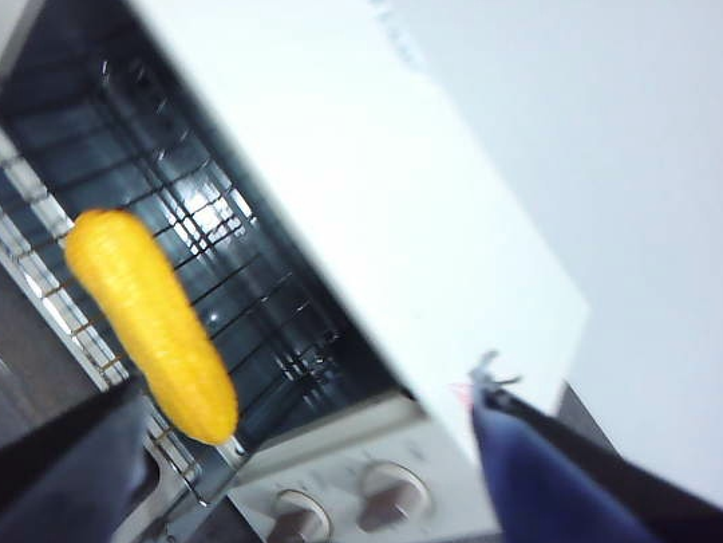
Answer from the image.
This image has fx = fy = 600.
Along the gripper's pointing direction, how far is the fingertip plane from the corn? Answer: about 0.154 metres
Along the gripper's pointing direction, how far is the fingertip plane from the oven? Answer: about 0.217 metres
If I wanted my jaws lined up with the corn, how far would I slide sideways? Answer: left 0.080 metres
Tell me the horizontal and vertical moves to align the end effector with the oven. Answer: right 0.054 metres, then up 0.006 metres
